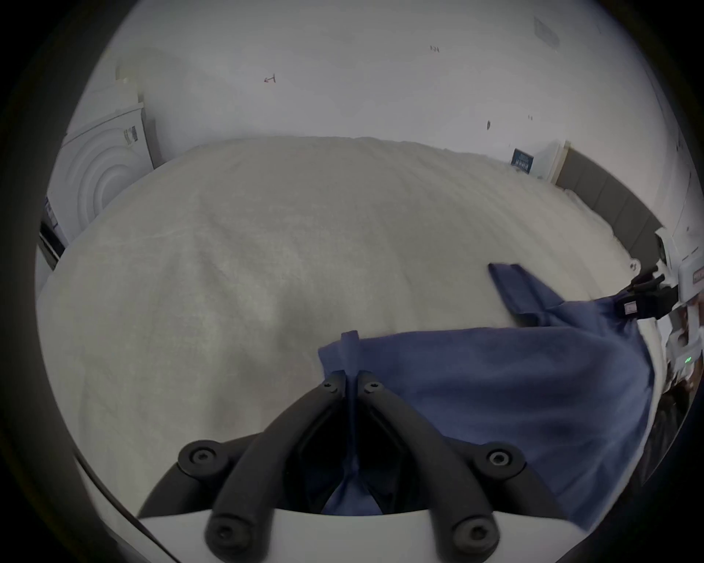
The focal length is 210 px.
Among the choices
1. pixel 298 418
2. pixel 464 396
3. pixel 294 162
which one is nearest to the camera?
pixel 298 418

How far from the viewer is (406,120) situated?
2.252ft

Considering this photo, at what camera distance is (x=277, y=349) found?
124mm

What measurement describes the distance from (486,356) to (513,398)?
0.038 meters

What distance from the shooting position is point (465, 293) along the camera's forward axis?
168 millimetres

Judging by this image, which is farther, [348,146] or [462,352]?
[348,146]

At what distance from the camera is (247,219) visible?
0.702ft

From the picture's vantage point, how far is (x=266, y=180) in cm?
29.2

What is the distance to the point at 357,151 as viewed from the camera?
0.455 meters

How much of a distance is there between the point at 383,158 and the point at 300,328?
44.6cm

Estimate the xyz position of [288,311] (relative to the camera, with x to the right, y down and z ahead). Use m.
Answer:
(-0.046, 0.021, 0.143)

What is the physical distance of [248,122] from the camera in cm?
62.9

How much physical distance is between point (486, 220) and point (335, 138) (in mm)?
589

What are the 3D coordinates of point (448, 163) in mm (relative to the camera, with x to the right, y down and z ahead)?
(274, -339, 489)

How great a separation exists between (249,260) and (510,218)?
0.406 m

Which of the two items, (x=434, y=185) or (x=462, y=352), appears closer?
(x=462, y=352)

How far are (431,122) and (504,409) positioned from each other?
101.0 centimetres

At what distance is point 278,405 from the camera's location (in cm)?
10.2

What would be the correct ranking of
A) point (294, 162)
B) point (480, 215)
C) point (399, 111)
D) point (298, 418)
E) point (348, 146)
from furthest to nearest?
point (399, 111)
point (348, 146)
point (294, 162)
point (480, 215)
point (298, 418)

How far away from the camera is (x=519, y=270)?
0.186 m

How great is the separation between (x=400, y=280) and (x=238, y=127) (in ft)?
3.158

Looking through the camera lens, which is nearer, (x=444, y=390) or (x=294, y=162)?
(x=444, y=390)

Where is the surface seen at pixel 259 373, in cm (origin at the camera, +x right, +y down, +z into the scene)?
(-5.8, 5.6, 11.3)
